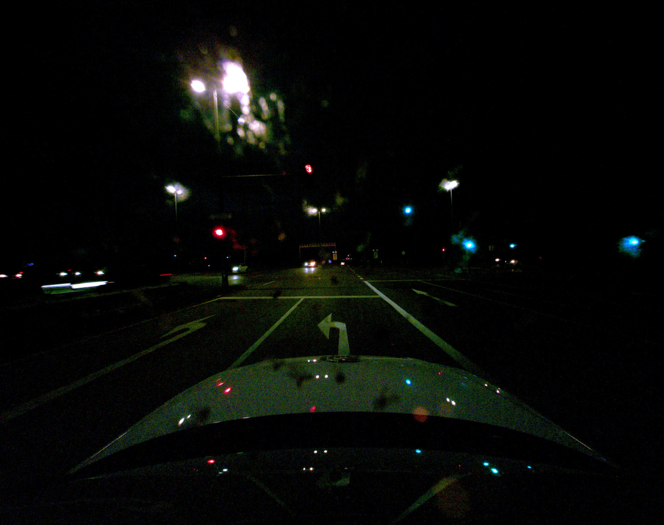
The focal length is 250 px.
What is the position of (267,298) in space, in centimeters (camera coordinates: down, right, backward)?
(155, -293, -1044)

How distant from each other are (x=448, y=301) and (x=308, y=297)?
5.40 metres

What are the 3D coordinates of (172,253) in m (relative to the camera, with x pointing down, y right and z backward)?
(-0.97, -21.72, -32.95)

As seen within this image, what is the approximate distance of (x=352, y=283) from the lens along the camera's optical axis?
53.7 feet

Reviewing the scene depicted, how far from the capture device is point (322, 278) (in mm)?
21470

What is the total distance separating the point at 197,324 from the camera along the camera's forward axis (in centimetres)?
621

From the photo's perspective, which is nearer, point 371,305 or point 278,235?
point 371,305

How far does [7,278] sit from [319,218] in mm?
39012

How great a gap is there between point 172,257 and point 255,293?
27835mm

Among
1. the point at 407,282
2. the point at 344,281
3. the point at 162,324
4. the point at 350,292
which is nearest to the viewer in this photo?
the point at 162,324

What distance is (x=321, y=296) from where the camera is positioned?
10.7 meters

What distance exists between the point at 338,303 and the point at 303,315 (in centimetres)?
203

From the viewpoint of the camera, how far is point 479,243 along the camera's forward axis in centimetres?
5646

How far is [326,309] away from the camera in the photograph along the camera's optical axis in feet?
25.7

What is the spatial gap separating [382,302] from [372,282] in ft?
25.4

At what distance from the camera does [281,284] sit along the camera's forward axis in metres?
16.6

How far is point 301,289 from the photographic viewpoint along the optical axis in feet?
43.8

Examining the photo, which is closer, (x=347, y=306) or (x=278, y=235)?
(x=347, y=306)

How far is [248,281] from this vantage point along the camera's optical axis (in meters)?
19.6

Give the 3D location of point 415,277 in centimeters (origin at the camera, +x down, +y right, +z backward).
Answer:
(134, 656, -2082)

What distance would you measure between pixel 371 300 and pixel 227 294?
7200 millimetres

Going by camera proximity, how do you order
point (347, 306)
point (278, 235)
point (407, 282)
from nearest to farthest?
point (347, 306)
point (407, 282)
point (278, 235)

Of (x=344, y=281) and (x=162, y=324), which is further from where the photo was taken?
(x=344, y=281)
